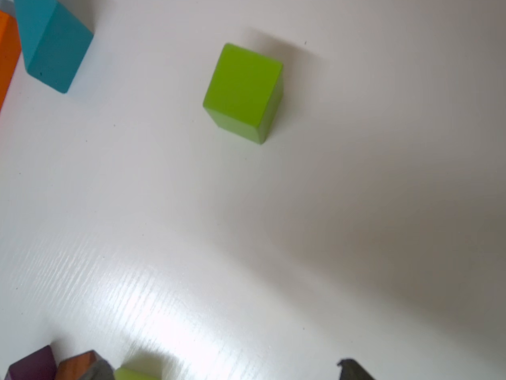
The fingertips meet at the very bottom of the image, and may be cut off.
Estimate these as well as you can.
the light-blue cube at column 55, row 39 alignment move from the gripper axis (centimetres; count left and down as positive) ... 10, -11
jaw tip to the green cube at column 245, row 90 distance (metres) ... 0.12
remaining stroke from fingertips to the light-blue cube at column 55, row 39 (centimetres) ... 12
